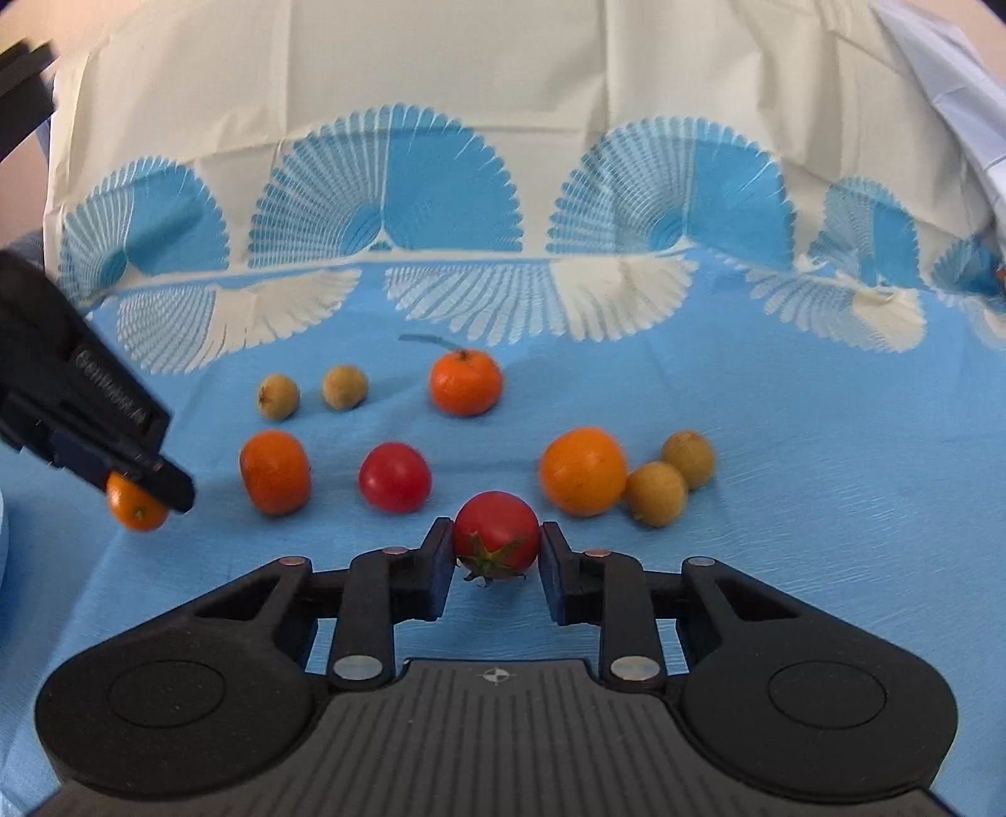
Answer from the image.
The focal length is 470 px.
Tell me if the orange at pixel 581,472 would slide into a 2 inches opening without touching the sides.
Yes
